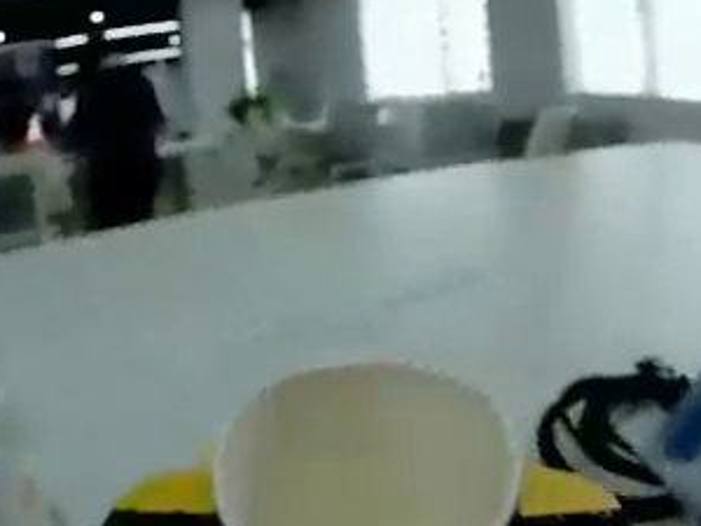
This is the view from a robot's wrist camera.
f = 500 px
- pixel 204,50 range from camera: 518.7 cm
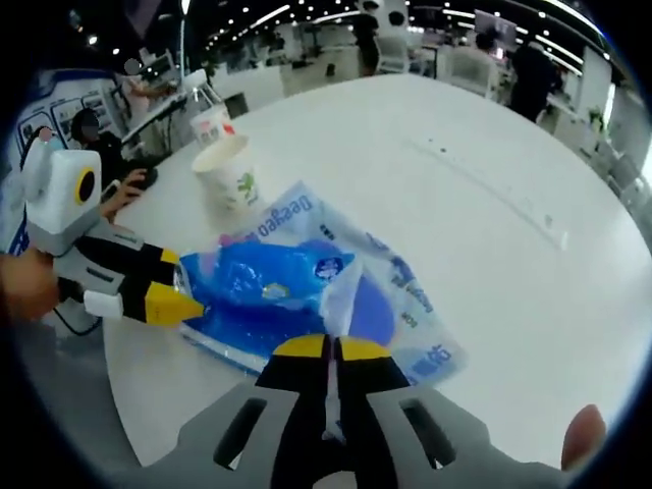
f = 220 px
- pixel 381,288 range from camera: 16.2 cm
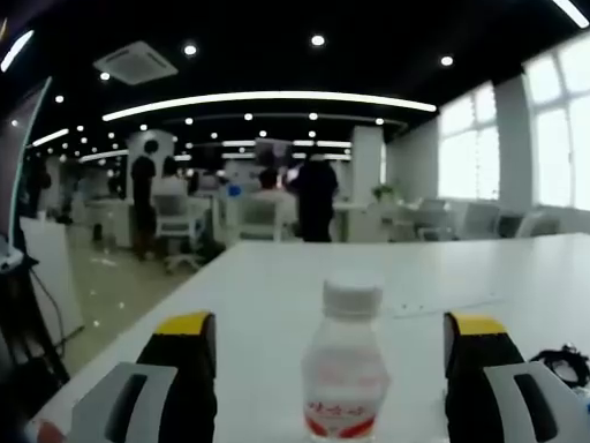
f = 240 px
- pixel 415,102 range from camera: 372.7 cm
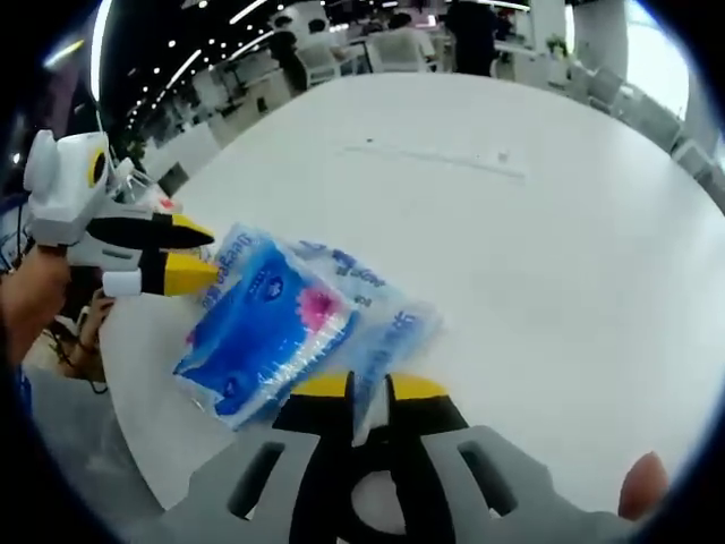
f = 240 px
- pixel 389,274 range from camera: 19.6 cm
